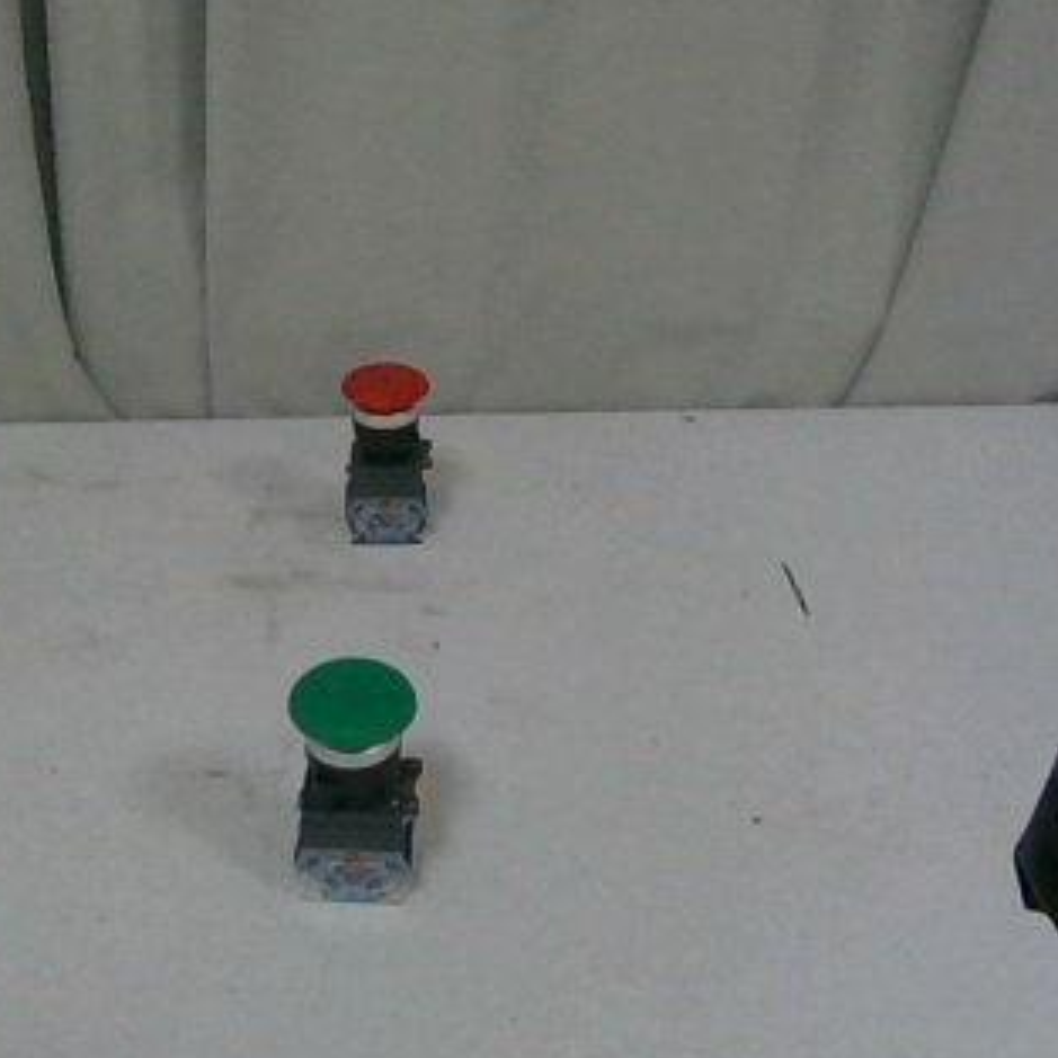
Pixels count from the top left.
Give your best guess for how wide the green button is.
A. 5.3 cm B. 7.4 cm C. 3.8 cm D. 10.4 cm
C
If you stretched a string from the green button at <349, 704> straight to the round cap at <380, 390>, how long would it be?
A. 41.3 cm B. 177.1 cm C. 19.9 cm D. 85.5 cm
C
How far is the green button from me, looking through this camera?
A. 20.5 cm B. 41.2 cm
B
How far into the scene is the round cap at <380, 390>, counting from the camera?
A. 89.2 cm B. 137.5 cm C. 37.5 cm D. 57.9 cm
D
